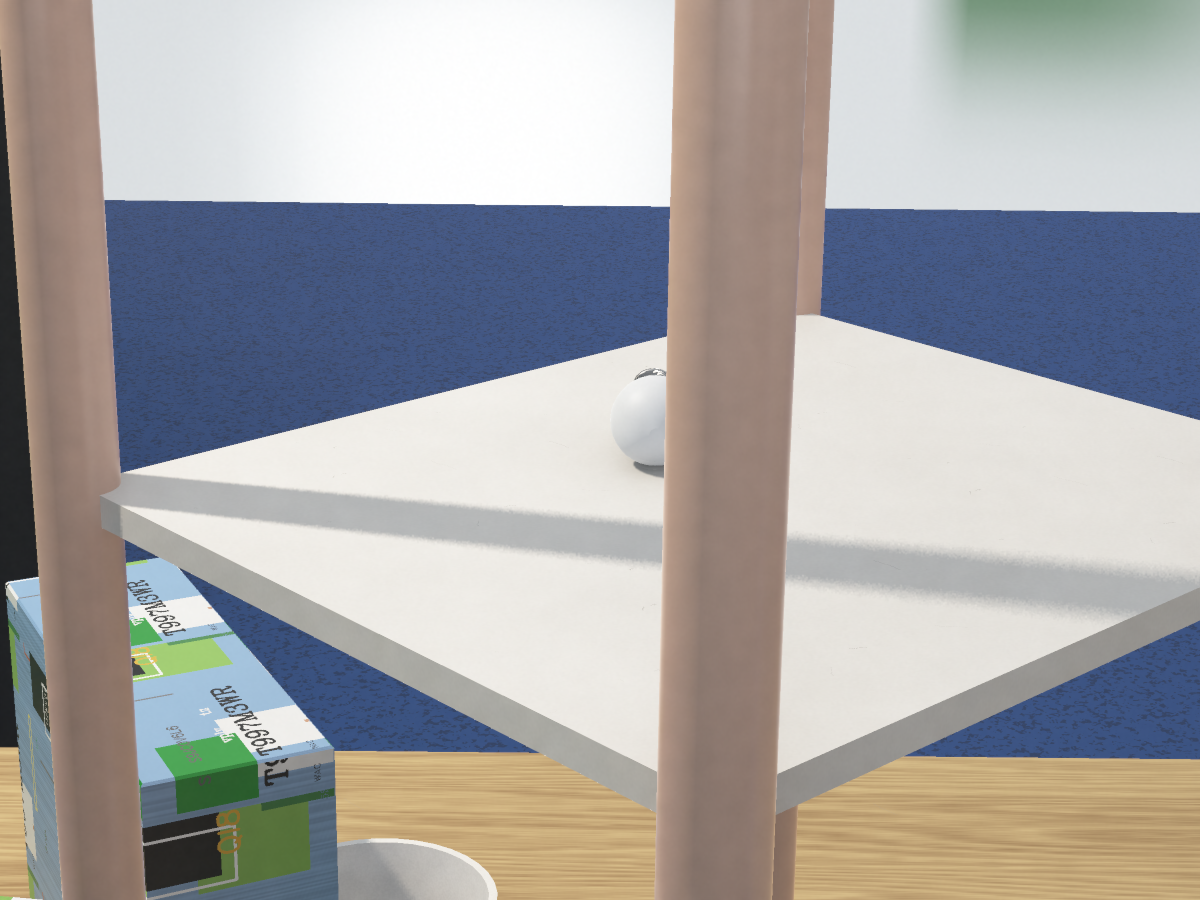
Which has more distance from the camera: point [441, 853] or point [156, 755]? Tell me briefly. The more distant is point [441, 853].
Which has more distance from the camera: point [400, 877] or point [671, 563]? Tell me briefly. The more distant is point [400, 877].
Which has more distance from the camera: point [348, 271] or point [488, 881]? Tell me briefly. The more distant is point [348, 271].
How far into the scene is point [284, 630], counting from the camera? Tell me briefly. Around 2825 mm.
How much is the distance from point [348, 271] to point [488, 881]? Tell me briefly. Roughly 3753 mm.
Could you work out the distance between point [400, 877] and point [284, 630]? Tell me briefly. I get 2006 mm.
